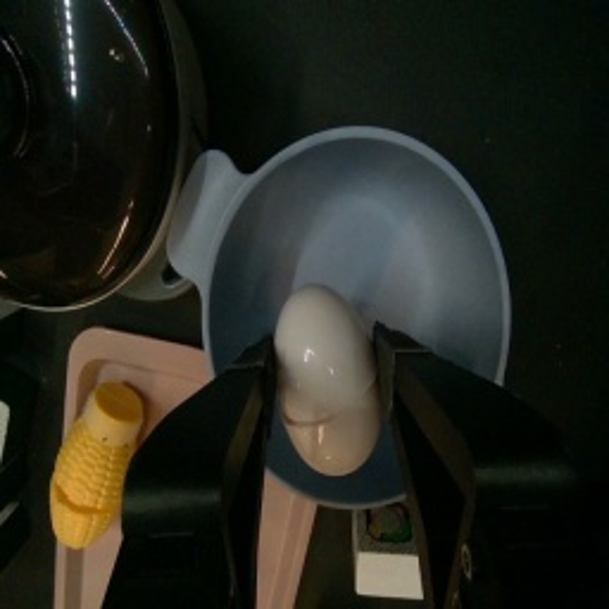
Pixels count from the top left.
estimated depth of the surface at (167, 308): 253 mm
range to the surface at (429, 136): 220 mm
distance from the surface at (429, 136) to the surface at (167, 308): 186 mm
